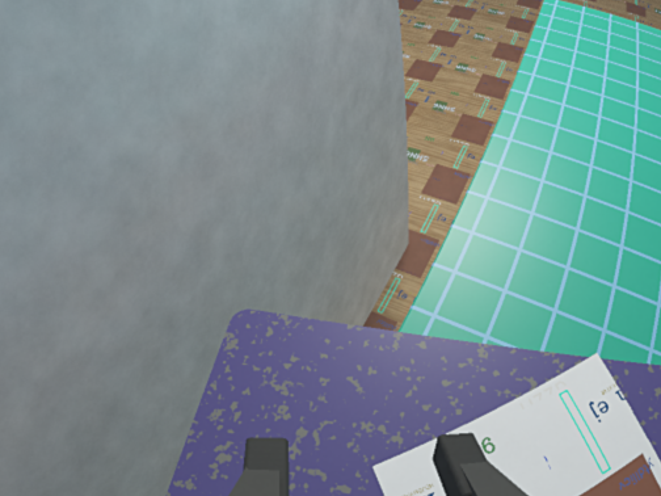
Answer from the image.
**Find the real distance, not the image one, between point (487, 53) and point (224, 171). Answer in a sentence.**
They're about 198 cm apart.

**how far is point (623, 243) from point (597, 458) in real life
Tell me briefly.**
Just about 21 cm.

**Which of point (572, 59) and point (623, 243) is at the greater distance from the camera? Answer in a sentence.**
Point (572, 59) sits farther back.

**which one closer to camera, point (224, 171) or point (493, 42)? Answer in a sentence.**
Point (224, 171) is closer to the camera.

**Report the depth value at point (597, 458). Answer in a sentence.**
It's 32 cm away.

